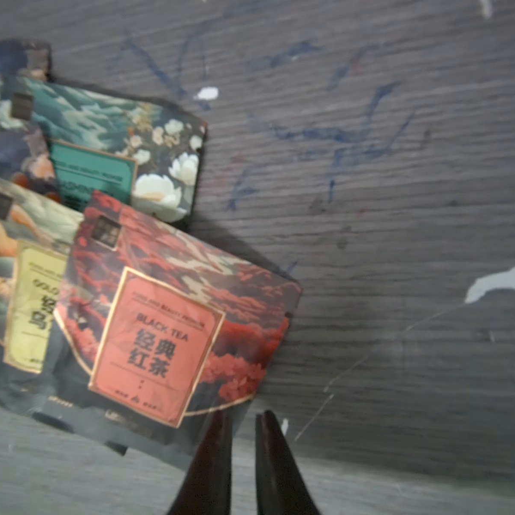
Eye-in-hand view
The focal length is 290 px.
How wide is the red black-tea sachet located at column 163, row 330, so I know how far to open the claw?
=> Around 72 mm
